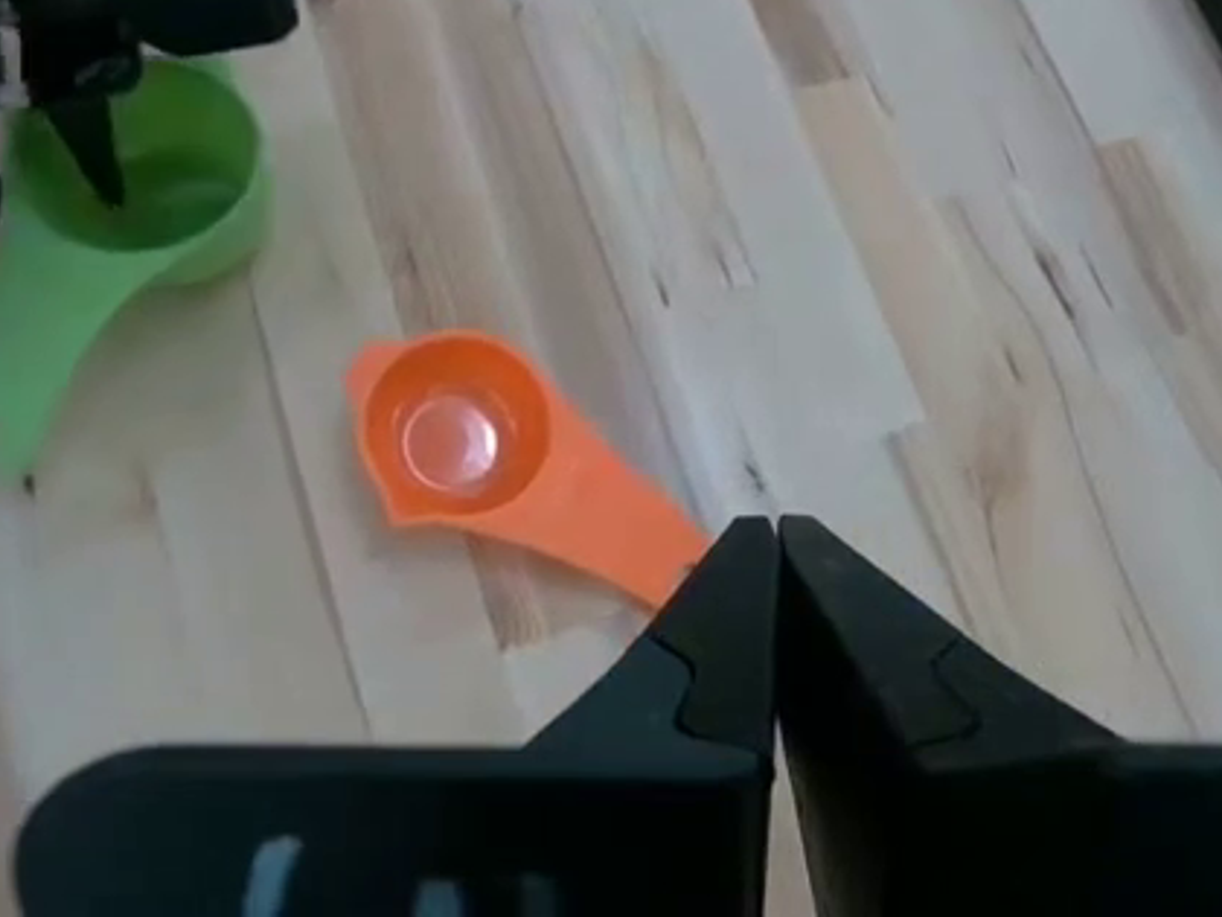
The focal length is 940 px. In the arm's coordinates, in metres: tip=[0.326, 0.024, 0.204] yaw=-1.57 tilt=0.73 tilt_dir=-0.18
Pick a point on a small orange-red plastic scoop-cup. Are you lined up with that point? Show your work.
Small orange-red plastic scoop-cup: pixel (487, 461)
Where the gripper would land if it went straight down: (615, 682)
Gap right in the picture: about -0.045 m
Gap up in the picture: about 0.068 m
Picture right, in the arm's axes = (cos(yaw), sin(yaw)) = (cos(-1.57), sin(-1.57)) = (0.001, -1.000)
Picture up, in the arm's axes = (-sin(yaw), cos(yaw)) = (1.000, 0.001)
Move = gap right * picture right + gap up * picture up = -0.045 * (0.001, -1.000) + 0.068 * (1.000, 0.001) = (0.068, 0.045) m
New position = tip + move = (0.326, 0.024) + (0.068, 0.045) = (0.394, 0.069) m
Length of the move = sqrt(0.068^2 + 0.045^2) = 0.082 m
Lined up (within 0.02 m)? 0.082 >= 0.02, so no
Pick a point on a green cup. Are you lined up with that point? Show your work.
Green cup: pixel (85, 251)
Where the gripper would land if it went straight down: (615, 682)
Gap right in the picture: about -0.165 m
Gap up in the picture: about 0.115 m
Picture right, in the arm's axes = (cos(yaw), sin(yaw)) = (cos(-1.57), sin(-1.57)) = (0.001, -1.000)
Picture up, in the arm's axes = (-sin(yaw), cos(yaw)) = (1.000, 0.001)
Move = gap right * picture right + gap up * picture up = -0.165 * (0.001, -1.000) + 0.115 * (1.000, 0.001) = (0.115, 0.165) m
New position = tip + move = (0.326, 0.024) + (0.115, 0.165) = (0.441, 0.189) m
Length of the move = sqrt(0.115^2 + 0.165^2) = 0.201 m
Lined up (within 0.02 m)? 0.201 >= 0.02, so no
